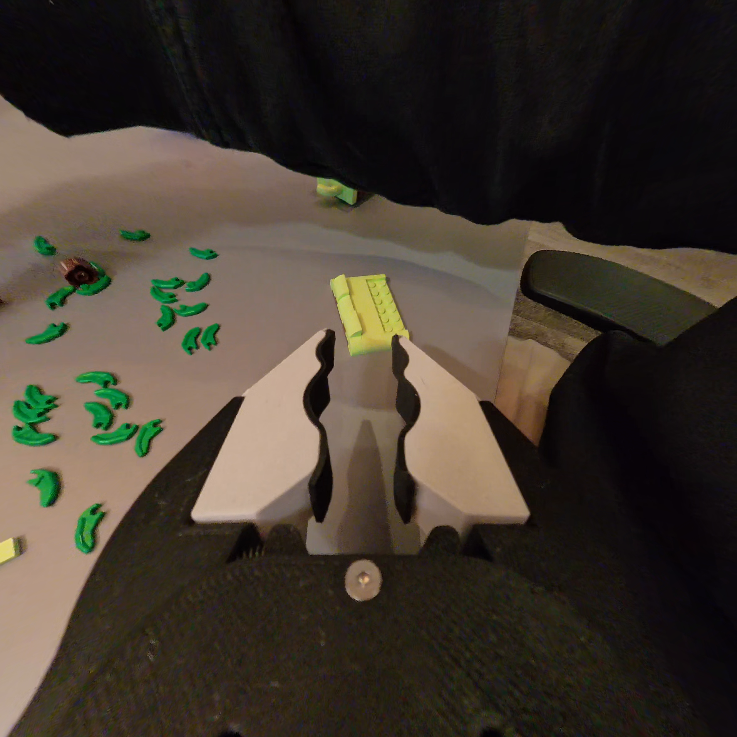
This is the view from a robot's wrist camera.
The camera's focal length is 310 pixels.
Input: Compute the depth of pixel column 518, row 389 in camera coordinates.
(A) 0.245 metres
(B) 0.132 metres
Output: A
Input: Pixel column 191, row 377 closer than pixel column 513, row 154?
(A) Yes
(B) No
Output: B
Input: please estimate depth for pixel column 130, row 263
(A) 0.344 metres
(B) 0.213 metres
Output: B
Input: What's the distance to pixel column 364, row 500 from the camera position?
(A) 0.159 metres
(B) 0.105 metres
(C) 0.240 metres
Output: A
